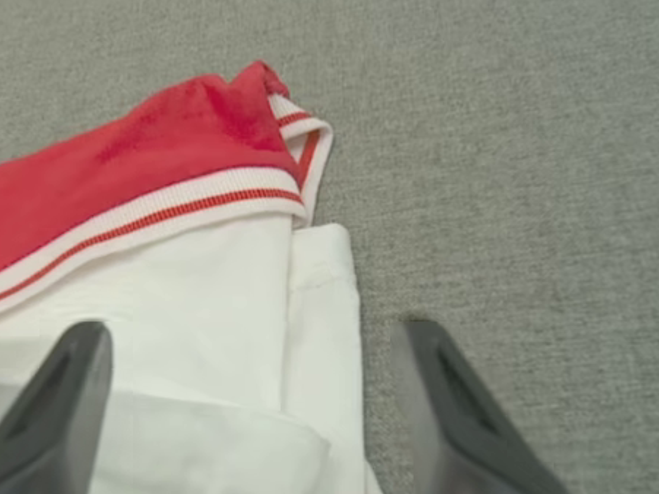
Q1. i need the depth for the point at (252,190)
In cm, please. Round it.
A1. 19

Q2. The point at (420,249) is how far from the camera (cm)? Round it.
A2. 19

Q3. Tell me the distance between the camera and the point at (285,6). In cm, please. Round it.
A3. 27

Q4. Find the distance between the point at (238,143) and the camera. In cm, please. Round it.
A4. 20

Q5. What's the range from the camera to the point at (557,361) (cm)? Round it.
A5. 16

